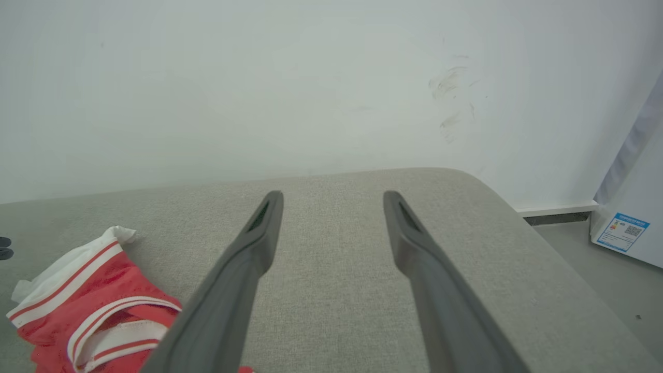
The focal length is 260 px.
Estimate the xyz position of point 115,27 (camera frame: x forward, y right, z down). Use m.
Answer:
(0.481, -0.430, -0.314)

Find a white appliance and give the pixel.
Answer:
(631, 223)

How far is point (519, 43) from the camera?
528 mm

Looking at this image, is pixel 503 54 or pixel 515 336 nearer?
pixel 515 336

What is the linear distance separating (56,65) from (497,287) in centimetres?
88.4

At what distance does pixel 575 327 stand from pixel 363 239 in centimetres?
21.7

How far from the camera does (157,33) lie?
0.491 meters

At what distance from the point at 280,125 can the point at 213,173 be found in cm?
22.9

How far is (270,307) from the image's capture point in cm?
24.4

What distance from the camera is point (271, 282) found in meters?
0.267

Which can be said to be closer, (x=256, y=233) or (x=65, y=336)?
(x=256, y=233)

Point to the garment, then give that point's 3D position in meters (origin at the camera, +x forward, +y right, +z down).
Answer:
[87,310], at (0.189, -0.192, 0.100)

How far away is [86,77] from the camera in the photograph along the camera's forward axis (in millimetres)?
527

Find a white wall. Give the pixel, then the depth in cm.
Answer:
(258, 78), 54.5 cm

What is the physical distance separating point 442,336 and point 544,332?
244mm

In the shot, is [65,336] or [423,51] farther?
[423,51]

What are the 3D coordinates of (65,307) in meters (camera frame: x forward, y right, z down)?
(0.201, -0.225, 0.105)

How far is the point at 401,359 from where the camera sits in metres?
0.204

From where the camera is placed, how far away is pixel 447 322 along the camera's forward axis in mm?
61

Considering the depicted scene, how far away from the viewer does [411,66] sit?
0.545m
